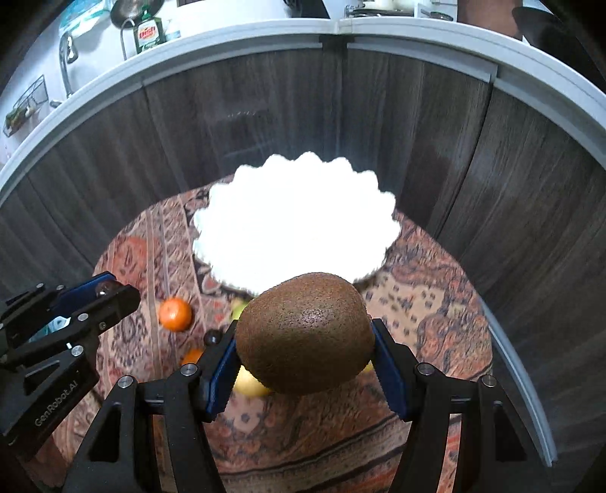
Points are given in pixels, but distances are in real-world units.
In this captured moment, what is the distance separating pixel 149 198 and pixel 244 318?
56.5 cm

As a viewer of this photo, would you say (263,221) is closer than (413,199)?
Yes

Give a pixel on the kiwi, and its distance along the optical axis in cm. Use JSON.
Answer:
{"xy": [305, 334], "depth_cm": 8.3}

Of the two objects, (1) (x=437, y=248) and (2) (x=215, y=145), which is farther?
(2) (x=215, y=145)

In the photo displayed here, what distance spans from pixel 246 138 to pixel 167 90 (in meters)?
0.229

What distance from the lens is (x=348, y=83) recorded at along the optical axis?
0.425 meters

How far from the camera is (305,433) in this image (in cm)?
19.7

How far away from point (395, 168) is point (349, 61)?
0.274m

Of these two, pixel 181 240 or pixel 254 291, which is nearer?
pixel 254 291

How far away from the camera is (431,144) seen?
0.310m

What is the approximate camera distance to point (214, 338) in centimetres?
24.8

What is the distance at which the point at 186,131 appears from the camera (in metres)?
0.411

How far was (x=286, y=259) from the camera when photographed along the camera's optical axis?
1.084ft

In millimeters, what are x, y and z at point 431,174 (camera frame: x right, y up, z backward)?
(215, 147, -340)

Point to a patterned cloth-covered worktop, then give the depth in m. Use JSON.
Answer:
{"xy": [424, 303], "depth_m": 0.277}

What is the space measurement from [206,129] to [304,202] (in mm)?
294

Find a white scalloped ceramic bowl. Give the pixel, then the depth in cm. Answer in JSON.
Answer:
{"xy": [295, 224], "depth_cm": 37.1}

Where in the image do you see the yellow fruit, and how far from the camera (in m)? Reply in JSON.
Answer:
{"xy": [248, 383], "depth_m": 0.193}

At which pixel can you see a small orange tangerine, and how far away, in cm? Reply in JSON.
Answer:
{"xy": [175, 314], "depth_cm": 25.4}

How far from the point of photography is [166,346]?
25.7 centimetres

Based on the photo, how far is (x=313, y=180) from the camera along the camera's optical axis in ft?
1.297

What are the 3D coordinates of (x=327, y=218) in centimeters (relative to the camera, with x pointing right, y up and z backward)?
(3.5, 6.7, -37.2)
